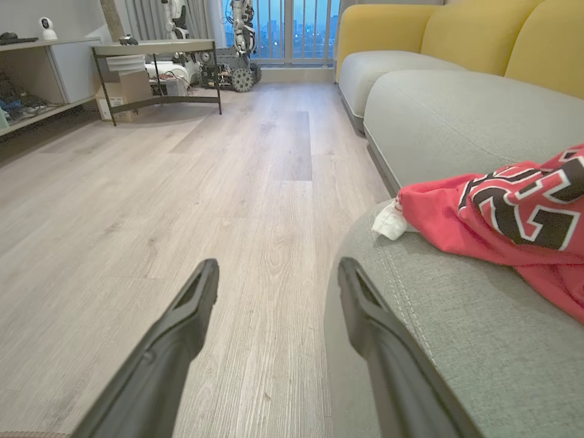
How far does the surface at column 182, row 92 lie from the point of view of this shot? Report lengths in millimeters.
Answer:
2657
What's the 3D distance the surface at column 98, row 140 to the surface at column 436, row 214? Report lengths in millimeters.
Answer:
1946
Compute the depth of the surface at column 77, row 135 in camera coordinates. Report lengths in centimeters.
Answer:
182.2
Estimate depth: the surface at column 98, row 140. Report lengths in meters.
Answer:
1.712
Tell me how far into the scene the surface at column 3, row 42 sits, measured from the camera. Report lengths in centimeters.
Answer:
151.0
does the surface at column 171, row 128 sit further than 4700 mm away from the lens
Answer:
no
